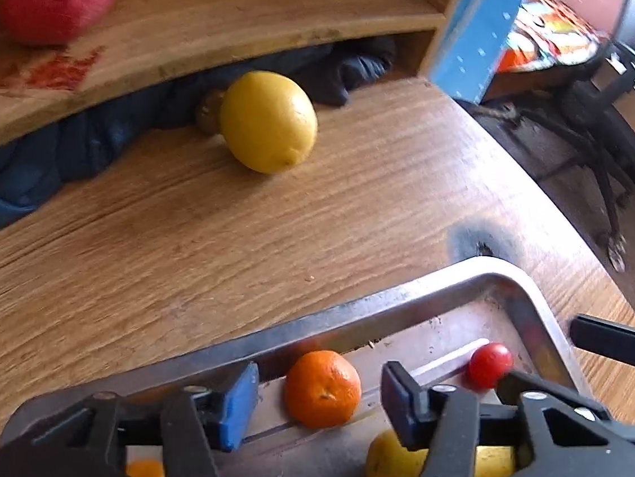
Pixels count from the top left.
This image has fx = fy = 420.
If the arms must not cross, with one working from the image's left and the other from its right, which object goes to the left arm, the red cherry tomato at column 489, row 364 or the small orange at column 323, row 389?
The small orange

Which half of the photo should I crop off to keep the red cherry tomato at column 489, row 364, left or right?
Left

Sweeping your eyes across from the left edge, would the steel tray at column 536, row 299 be seen before or after the midpoint?
After

